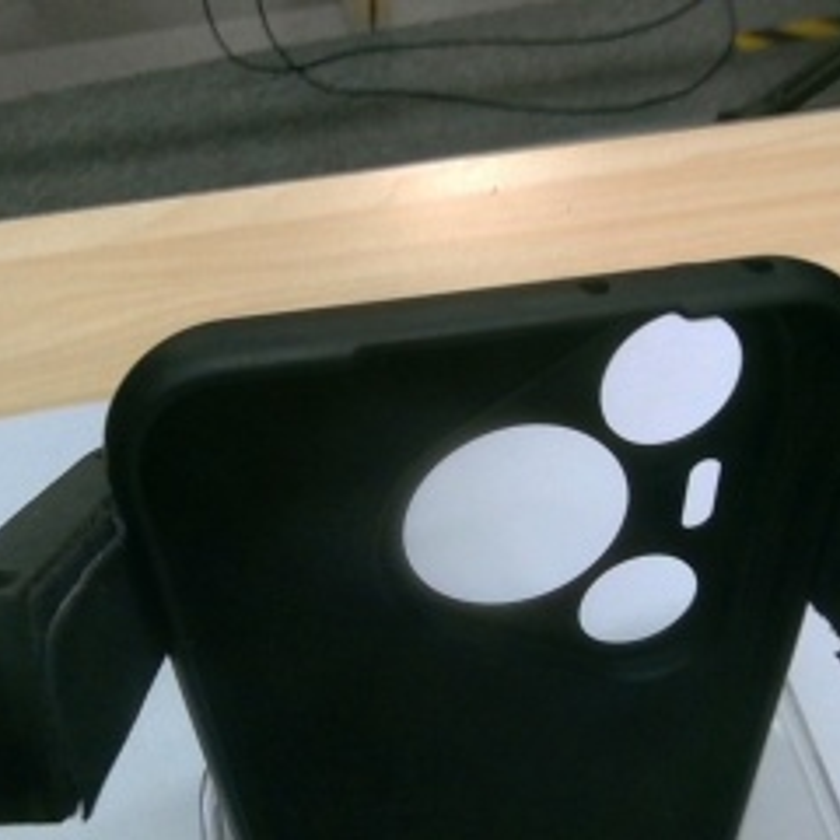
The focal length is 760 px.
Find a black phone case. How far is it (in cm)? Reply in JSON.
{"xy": [411, 712], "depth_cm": 9.4}
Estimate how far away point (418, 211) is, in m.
0.296
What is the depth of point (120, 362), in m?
0.257
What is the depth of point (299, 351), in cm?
7.0
